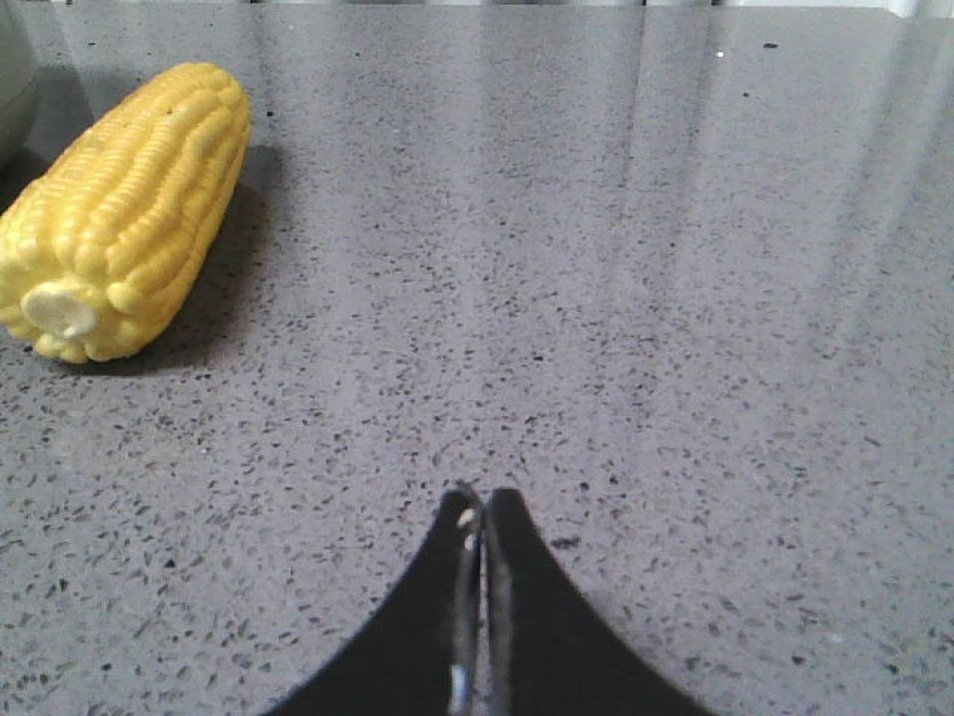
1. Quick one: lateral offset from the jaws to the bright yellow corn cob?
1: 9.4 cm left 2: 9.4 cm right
1: 9.4 cm left
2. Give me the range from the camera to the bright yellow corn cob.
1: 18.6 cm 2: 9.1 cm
1: 18.6 cm
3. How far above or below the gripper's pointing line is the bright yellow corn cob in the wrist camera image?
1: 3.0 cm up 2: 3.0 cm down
1: 3.0 cm up
